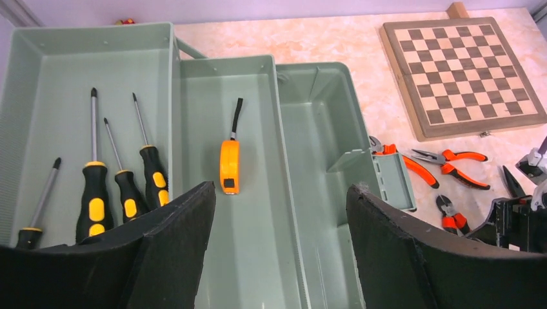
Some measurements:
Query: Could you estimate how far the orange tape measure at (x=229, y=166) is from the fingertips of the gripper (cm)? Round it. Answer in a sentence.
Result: I'd put it at 18 cm.
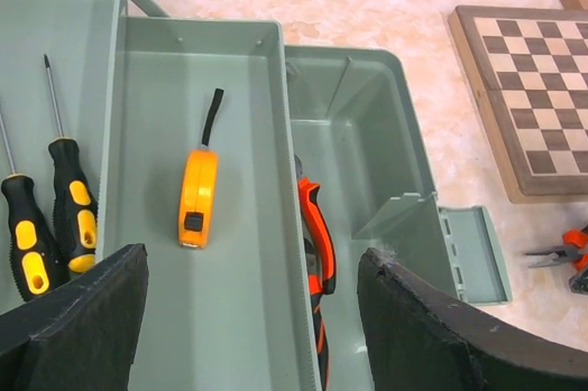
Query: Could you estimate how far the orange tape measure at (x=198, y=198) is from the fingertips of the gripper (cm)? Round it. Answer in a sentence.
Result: I'd put it at 17 cm.
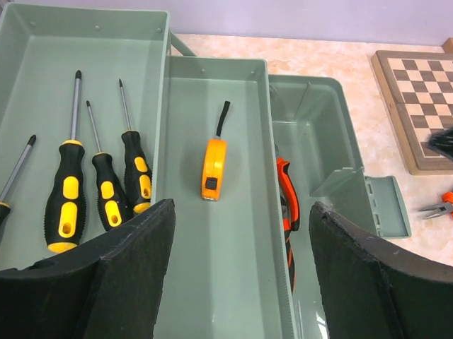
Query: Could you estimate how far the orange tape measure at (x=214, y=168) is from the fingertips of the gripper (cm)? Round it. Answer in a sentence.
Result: I'd put it at 17 cm.
